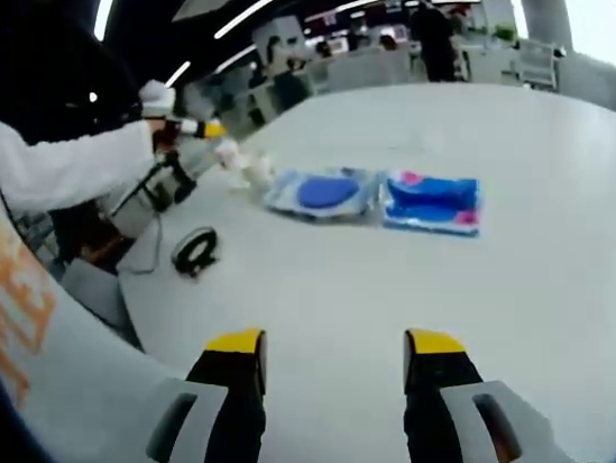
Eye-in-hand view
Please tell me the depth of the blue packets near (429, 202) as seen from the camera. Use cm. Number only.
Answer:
28.1
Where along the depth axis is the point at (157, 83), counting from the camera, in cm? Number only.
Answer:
32.1
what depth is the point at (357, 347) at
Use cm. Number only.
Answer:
20.4
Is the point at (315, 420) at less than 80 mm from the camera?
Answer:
Nope
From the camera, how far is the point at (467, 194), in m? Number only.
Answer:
0.245
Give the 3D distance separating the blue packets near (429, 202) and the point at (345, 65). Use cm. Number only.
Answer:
106.2
